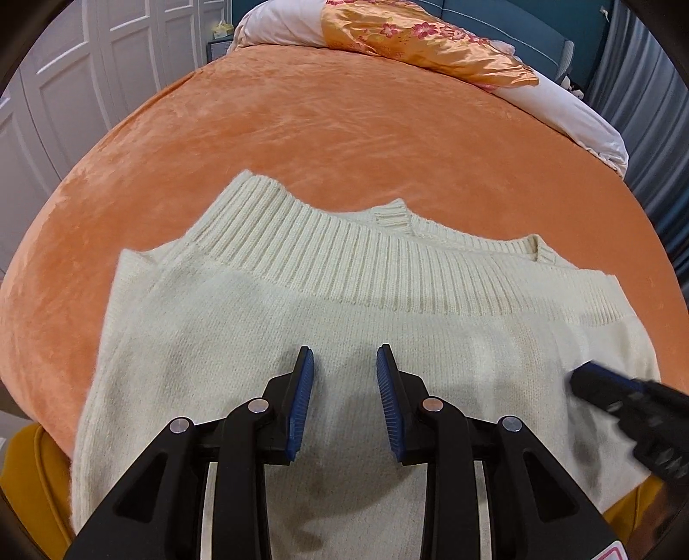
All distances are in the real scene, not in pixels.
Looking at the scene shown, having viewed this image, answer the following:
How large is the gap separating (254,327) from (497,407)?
0.434 ft

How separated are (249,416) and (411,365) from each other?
3.26 inches

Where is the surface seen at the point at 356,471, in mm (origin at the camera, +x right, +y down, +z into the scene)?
(4, 78, 95)

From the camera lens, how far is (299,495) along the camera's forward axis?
0.09 meters

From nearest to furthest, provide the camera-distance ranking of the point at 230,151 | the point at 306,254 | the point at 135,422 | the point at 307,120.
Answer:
the point at 135,422, the point at 306,254, the point at 230,151, the point at 307,120

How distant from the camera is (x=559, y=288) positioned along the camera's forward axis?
0.18 m

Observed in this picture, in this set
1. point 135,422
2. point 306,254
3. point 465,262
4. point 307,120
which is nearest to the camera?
point 135,422

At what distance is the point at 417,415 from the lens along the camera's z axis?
0.07 m

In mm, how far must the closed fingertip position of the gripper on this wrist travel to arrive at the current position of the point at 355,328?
16

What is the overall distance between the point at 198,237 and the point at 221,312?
0.05m

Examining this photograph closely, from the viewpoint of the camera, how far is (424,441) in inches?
2.58

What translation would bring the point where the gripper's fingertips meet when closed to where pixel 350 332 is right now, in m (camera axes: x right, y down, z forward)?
(0.002, -0.013, 0.003)

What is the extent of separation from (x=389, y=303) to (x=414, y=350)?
3.0 centimetres

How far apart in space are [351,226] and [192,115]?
0.34 metres

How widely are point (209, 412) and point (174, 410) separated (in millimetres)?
18

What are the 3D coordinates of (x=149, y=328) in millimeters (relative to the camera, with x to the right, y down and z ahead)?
(-104, 21, 111)

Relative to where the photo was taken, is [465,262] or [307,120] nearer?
[465,262]

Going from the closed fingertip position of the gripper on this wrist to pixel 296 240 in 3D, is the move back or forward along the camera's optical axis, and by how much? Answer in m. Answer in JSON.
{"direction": "forward", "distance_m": 0.026}

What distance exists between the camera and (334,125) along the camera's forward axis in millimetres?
294

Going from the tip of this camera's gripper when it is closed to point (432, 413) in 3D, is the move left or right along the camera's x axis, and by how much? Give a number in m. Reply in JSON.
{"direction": "right", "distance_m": 0.027}

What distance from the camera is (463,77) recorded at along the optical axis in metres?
0.60

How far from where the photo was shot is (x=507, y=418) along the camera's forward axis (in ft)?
0.21

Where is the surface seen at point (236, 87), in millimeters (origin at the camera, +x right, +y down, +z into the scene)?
(-202, -370, 356)

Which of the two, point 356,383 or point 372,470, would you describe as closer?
point 372,470

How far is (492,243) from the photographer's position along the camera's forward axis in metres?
0.20

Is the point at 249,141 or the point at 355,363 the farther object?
the point at 249,141

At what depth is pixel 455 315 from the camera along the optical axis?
5.81 inches
